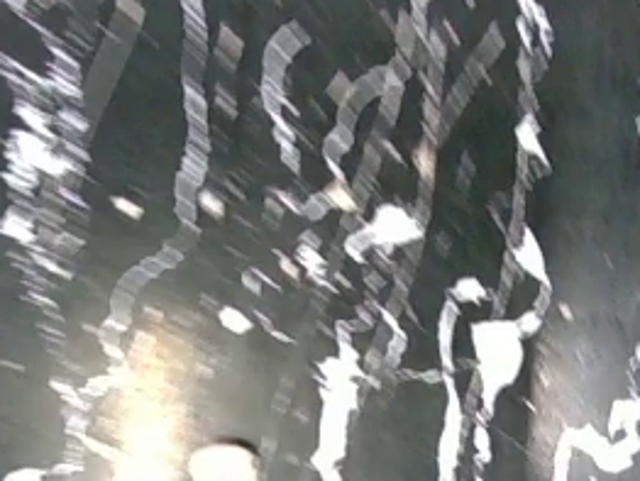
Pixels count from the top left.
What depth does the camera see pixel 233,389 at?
roughly 29 cm
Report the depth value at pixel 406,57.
roughly 29 cm
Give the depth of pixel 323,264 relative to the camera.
roughly 29 cm
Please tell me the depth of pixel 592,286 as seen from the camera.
roughly 28 cm
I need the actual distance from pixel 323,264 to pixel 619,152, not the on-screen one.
roughly 9 cm
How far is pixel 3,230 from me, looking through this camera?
roughly 31 cm
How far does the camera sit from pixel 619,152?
roughly 28 cm
